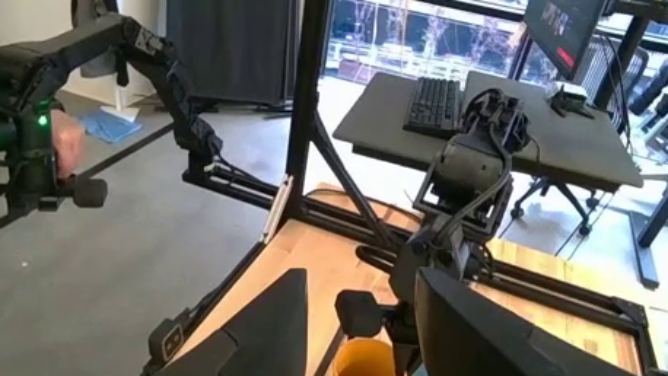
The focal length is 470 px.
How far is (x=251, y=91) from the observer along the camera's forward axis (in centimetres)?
336.6

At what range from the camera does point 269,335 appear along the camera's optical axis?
0.229 ft

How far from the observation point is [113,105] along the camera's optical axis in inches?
130.43

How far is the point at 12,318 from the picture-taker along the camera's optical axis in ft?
5.63

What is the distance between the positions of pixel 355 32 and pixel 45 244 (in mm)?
2955

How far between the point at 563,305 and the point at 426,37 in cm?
330.2

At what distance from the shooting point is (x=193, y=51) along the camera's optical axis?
126.02 inches

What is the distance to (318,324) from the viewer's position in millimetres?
812

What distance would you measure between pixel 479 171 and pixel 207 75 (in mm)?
3085

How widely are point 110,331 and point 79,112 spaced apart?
78.96 inches

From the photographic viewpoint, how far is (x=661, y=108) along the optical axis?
318.9cm

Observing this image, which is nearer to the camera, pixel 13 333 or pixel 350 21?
pixel 13 333

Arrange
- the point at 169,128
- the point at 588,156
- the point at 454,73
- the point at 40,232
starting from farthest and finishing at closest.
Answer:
the point at 454,73 > the point at 169,128 > the point at 40,232 > the point at 588,156

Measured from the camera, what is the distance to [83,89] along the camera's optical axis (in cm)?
336.0

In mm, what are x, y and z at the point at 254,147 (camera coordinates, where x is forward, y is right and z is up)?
(3137, -529, 264)

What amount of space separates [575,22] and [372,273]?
2.608 ft

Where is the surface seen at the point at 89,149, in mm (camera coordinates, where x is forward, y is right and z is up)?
(2806, -1472, 232)

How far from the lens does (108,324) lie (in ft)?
5.75

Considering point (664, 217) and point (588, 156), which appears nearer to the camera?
point (588, 156)

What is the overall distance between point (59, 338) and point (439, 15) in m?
3.38

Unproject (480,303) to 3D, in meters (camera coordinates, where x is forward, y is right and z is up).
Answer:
(0.083, 0.026, -0.021)

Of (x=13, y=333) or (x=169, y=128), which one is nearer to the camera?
(x=13, y=333)

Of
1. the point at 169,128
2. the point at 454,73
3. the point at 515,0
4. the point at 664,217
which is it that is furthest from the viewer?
the point at 454,73
